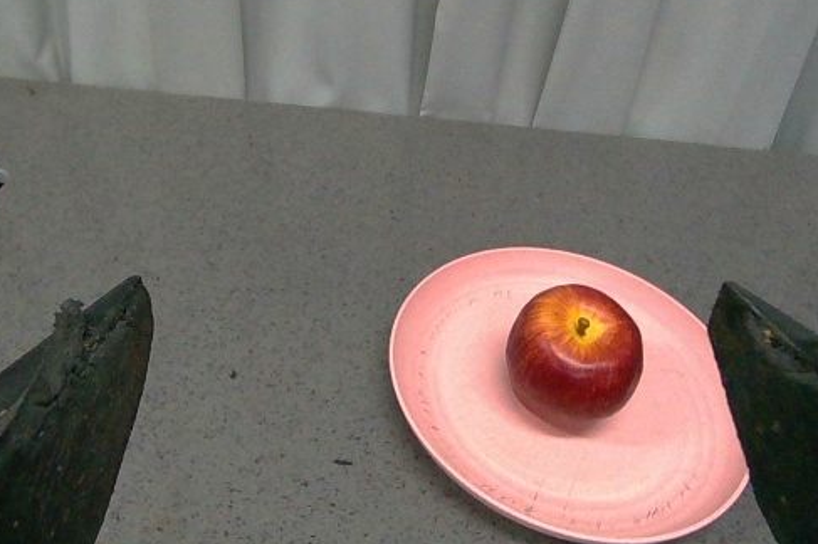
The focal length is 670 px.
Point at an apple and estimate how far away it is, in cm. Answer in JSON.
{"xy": [575, 350], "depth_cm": 38.1}
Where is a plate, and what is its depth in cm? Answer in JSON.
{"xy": [657, 470], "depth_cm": 39.2}
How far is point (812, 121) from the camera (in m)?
0.735
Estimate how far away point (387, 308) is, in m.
0.499
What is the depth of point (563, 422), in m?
0.390
